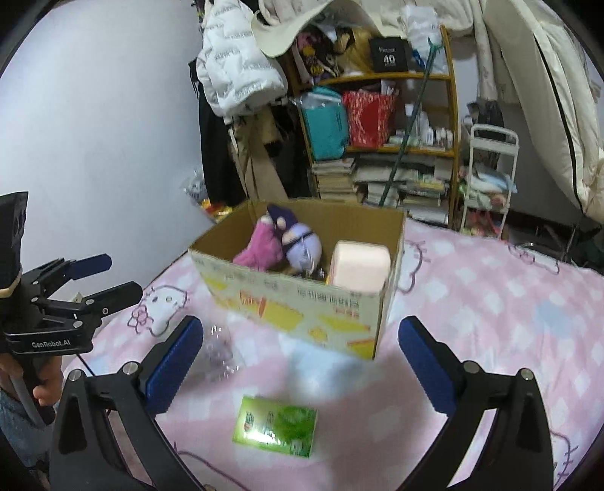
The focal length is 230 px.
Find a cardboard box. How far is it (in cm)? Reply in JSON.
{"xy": [340, 319], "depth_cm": 20.2}
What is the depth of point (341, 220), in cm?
30.5
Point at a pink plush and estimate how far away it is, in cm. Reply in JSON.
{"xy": [263, 253], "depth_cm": 31.7}
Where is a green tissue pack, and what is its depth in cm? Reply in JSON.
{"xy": [267, 425], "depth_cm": 16.9}
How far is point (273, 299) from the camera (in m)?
0.233
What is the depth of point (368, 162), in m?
1.001
